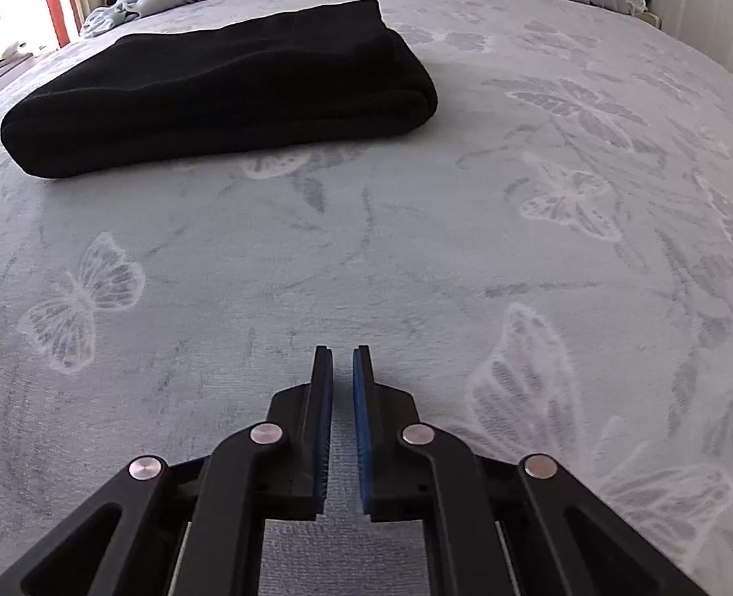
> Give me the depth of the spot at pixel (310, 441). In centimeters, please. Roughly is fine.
The spot at pixel (310, 441) has a depth from the camera of 8 centimeters.
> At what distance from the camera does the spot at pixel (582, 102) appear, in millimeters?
From where the picture was taken, the spot at pixel (582, 102) is about 273 millimeters away.
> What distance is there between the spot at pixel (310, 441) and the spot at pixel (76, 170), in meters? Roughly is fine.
The spot at pixel (310, 441) and the spot at pixel (76, 170) sit about 0.25 meters from each other.
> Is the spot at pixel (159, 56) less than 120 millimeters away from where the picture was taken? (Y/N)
N
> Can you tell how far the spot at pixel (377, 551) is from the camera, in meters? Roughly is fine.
From the viewpoint of this photo, the spot at pixel (377, 551) is 0.10 meters away.
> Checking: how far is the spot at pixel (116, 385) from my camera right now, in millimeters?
Seen from the camera, the spot at pixel (116, 385) lies at a depth of 125 millimeters.
